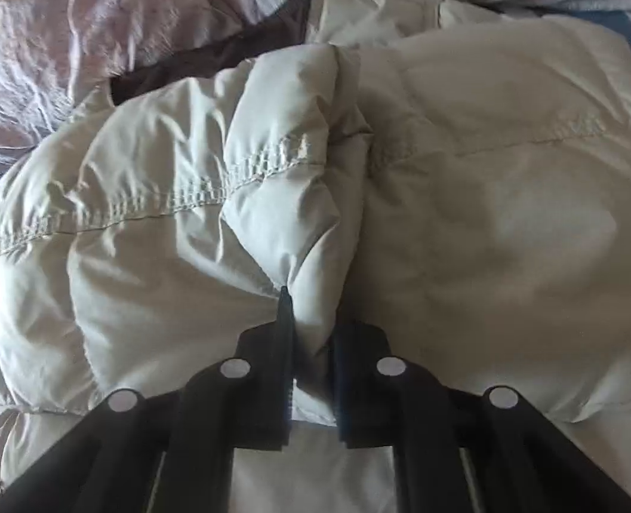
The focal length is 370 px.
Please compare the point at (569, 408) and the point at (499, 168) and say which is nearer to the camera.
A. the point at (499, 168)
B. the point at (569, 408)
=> B. the point at (569, 408)
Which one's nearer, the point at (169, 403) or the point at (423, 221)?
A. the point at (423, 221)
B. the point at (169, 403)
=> B. the point at (169, 403)
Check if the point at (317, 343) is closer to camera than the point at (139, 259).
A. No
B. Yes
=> B. Yes
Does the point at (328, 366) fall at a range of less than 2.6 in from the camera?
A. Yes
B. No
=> B. No
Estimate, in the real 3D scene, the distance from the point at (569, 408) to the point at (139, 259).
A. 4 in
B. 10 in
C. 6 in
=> C. 6 in
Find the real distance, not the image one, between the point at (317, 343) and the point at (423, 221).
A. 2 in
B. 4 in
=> A. 2 in
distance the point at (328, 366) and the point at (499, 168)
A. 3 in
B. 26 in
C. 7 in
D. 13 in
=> A. 3 in
